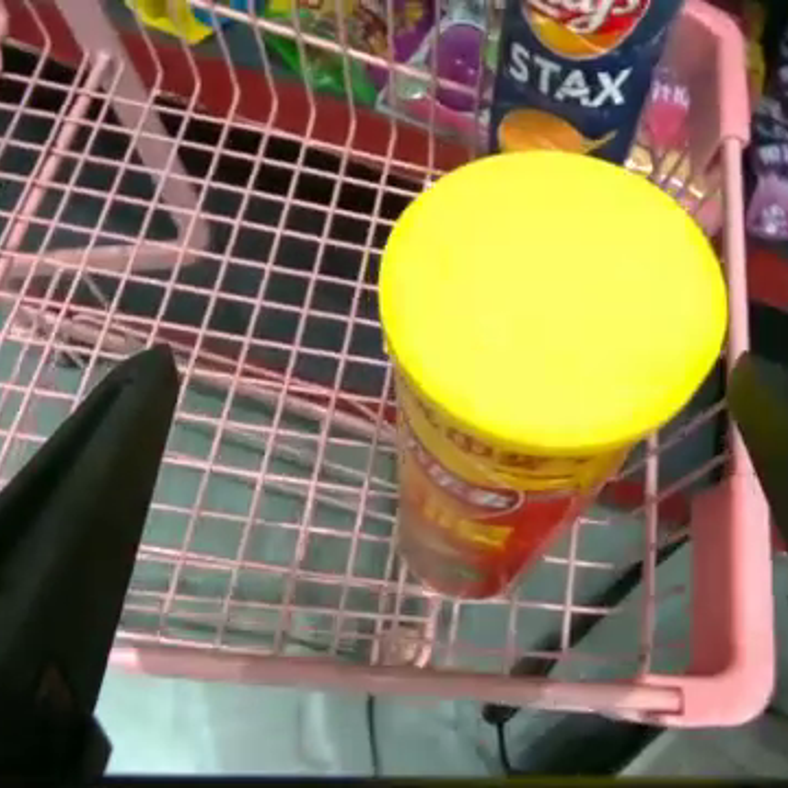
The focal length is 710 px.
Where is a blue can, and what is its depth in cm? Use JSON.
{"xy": [583, 64], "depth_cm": 27.2}
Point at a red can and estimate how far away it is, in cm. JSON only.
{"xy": [548, 329], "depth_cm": 14.2}
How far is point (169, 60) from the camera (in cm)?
54.5
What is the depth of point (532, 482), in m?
0.156
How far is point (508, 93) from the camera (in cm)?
29.9
